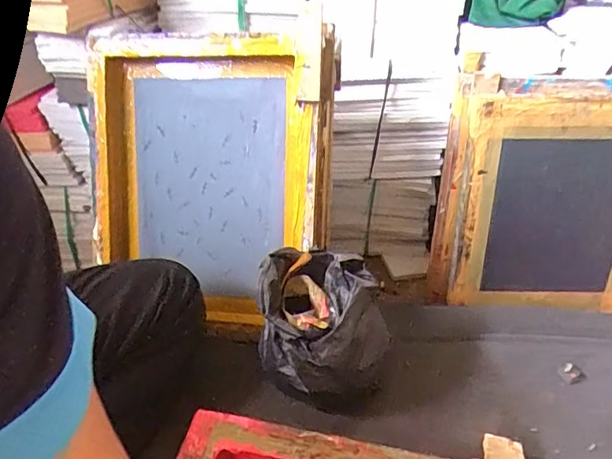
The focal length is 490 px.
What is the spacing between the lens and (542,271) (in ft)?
3.434

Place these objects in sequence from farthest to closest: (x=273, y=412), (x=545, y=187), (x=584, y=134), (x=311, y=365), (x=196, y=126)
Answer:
(x=545, y=187)
(x=584, y=134)
(x=196, y=126)
(x=273, y=412)
(x=311, y=365)

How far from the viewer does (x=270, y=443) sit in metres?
0.576

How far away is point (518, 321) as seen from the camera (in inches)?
32.48

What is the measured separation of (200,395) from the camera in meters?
0.666

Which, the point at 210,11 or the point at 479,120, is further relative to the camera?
the point at 210,11

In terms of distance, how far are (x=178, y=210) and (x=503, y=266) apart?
0.706 m

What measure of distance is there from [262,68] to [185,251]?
0.308 meters

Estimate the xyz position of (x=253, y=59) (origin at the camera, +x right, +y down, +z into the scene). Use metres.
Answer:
(-0.073, -0.239, 0.688)

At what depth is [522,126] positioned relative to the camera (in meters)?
0.832

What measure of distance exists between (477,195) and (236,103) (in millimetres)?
452

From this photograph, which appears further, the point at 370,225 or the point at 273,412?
the point at 370,225

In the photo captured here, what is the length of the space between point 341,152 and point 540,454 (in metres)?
0.653

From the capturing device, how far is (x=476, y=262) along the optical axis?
3.018ft

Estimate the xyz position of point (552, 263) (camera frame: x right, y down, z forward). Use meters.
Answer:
(0.516, 0.072, 1.026)

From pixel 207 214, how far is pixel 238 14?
40.6 cm

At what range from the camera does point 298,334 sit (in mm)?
595

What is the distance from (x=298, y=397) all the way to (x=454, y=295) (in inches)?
17.07

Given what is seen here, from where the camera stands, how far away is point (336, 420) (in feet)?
2.102

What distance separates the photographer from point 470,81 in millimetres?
843

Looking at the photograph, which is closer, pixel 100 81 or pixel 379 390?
pixel 379 390

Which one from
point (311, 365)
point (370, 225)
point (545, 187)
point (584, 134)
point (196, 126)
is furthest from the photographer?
point (370, 225)

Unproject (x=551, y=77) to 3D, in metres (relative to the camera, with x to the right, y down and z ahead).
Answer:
(0.407, -0.252, 0.812)
